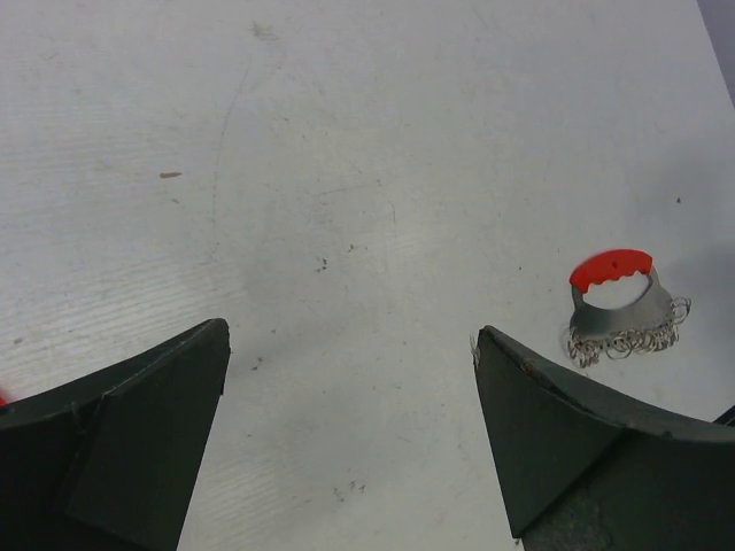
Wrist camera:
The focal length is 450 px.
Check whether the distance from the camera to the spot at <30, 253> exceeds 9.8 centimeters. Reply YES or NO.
YES
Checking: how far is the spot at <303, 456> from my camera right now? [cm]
28.6 centimeters or so.
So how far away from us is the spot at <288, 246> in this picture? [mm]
Looks like 306 millimeters.
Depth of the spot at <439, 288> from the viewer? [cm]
It's roughly 35.1 centimeters from the lens.
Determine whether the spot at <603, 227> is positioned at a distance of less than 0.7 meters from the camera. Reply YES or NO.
YES
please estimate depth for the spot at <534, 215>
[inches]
16.0 inches, roughly.
